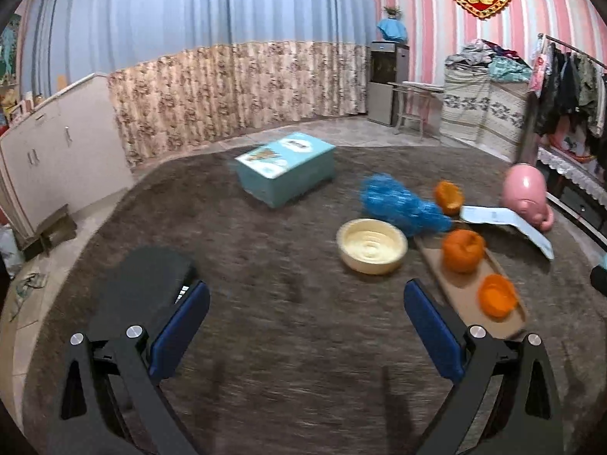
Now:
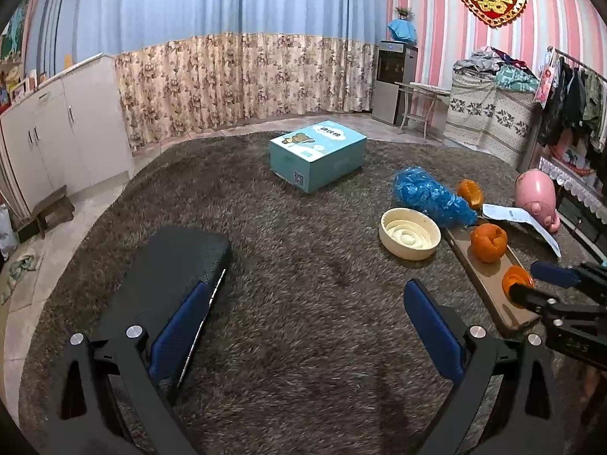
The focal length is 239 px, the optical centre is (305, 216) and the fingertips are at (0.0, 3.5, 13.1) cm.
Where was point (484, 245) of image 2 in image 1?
[455, 254]
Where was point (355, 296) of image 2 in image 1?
[306, 312]
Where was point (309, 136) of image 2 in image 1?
[275, 151]
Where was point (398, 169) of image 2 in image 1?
[371, 176]
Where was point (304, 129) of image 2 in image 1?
[271, 144]
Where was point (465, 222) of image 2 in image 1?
[437, 229]
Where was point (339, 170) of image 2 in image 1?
[307, 182]
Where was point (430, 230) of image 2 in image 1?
[396, 240]
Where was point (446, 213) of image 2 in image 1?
[414, 221]
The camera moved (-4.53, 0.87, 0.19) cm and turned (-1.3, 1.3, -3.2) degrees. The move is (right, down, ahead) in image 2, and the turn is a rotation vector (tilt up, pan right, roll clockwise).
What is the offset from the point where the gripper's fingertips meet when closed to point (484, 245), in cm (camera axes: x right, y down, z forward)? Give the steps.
Match in image 1: (455, 254)
Lens distortion: too large to triangulate
Depth ≈ 17.6 cm
Right of the camera ≈ 16.8 cm
Down from the camera ≈ 2.8 cm
From the fingertips = (right, down, depth) - fingertips = (16.8, 2.8, 17.6) - (0.0, 3.5, 13.1) = (16.8, -0.7, 4.5) cm
Between the fingers? no
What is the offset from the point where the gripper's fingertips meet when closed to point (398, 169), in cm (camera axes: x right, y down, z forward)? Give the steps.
Match in image 1: (371, 176)
Lens distortion: too large to triangulate
Depth ≈ 32.1 cm
Right of the camera ≈ 13.4 cm
Down from the camera ≈ -6.6 cm
From the fingertips = (right, down, depth) - fingertips = (13.4, -6.6, 32.1) - (0.0, 3.5, 13.1) = (13.4, -10.1, 19.0) cm
Between the fingers? no
